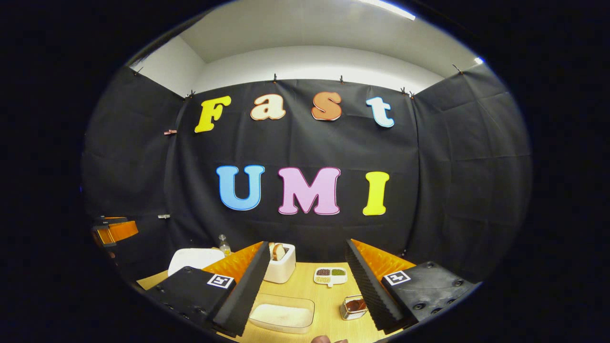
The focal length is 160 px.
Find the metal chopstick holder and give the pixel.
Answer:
[353,307]

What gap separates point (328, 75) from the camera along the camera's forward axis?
988 millimetres

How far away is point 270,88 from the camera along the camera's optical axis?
36.03 inches

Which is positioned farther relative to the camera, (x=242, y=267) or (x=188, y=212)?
(x=188, y=212)

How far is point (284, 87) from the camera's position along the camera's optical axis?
92.8cm

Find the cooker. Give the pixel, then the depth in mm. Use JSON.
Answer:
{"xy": [195, 259], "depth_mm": 427}

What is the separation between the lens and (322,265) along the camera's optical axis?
2.324 ft

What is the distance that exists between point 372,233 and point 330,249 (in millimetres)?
295

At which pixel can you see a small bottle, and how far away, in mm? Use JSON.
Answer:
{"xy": [222, 244], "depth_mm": 654}

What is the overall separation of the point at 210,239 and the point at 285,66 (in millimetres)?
1632

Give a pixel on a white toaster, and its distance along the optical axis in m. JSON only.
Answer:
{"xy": [281, 267], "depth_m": 0.527}

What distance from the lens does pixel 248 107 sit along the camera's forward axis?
894mm

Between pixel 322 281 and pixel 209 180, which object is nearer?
pixel 322 281

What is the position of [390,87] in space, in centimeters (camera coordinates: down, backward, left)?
(-88.9, -99.5, -75.8)

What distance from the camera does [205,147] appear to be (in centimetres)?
85.7

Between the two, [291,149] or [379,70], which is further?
[379,70]

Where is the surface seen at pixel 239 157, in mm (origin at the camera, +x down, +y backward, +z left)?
(-118, -872, 400)

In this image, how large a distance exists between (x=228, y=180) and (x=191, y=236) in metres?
0.595

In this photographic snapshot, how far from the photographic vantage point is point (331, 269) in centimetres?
64.8

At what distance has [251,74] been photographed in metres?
0.916

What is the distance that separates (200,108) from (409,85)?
1.886 meters
